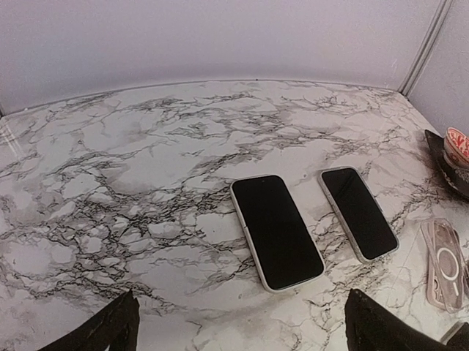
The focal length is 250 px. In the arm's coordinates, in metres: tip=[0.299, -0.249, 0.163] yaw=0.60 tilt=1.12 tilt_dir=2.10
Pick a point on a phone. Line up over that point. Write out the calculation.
Phone: at (289, 261)
Spot straight below the gripper: (219, 333)
Offset right in the picture ≈ 0.073 m
Offset up in the picture ≈ 0.077 m
Picture right, in the arm's axes = (cos(yaw), sin(yaw)) = (cos(0.60), sin(0.60)) = (0.825, 0.565)
Picture up, in the arm's axes = (-sin(yaw), cos(yaw)) = (-0.565, 0.825)
Move = offset right × picture right + offset up × picture up = 0.073 × (0.825, 0.565) + 0.077 × (-0.565, 0.825) = (0.017, 0.105) m
New position = tip + move = (0.299, -0.249) + (0.017, 0.105) = (0.316, -0.144) m
Length of the move = √(0.017² + 0.105²) = 0.106 m
Lined up already (within 0.02 m)? 0.106 ≥ 0.02, so no
